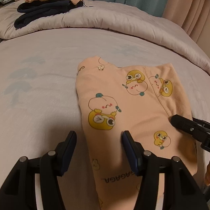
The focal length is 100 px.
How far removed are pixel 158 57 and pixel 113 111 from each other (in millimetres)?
272

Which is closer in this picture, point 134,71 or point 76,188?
point 76,188

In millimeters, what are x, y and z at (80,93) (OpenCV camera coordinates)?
(-32, -15, 135)

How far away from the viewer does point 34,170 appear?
0.189 feet

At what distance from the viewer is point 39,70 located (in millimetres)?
171

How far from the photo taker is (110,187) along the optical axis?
8.2 cm

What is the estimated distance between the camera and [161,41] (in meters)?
0.310

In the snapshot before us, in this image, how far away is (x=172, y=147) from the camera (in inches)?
4.43

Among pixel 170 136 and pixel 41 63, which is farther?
pixel 41 63

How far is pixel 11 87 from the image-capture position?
14.1 cm

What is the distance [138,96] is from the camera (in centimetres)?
14.9

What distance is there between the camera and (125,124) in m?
0.121

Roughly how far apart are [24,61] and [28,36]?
8.01 inches

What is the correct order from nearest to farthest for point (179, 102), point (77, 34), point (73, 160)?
point (73, 160) < point (179, 102) < point (77, 34)

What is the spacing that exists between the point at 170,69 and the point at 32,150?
0.250m

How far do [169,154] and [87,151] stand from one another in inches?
4.41

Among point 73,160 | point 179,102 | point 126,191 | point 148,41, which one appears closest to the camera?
point 126,191

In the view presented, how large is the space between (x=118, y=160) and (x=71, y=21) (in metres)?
0.417

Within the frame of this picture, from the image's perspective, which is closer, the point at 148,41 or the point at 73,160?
the point at 73,160

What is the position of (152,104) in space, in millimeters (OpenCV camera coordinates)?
(73, -2, 145)

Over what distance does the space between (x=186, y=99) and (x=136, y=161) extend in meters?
0.133

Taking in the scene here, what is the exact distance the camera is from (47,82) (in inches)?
6.24

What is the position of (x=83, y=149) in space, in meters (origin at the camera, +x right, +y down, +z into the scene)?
(-0.026, 0.054, 0.116)
